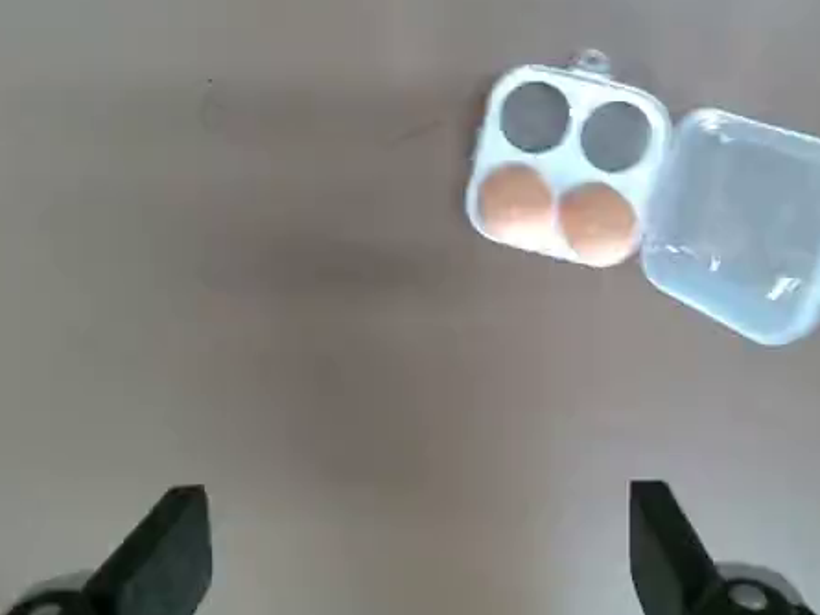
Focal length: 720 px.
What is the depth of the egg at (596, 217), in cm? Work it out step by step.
Actual size ~ 4.7 cm
Endpoints: (581, 187), (618, 263)
Apparent size = sqrt((618 - 581)**2 + (263 - 187)**2) = 85 px
Depth = focal length * actual size / apparent size = 720 * 4.7 / 85 = 39.8 cm
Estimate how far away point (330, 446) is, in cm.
49.5
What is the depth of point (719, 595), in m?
0.096
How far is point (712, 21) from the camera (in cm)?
40.3
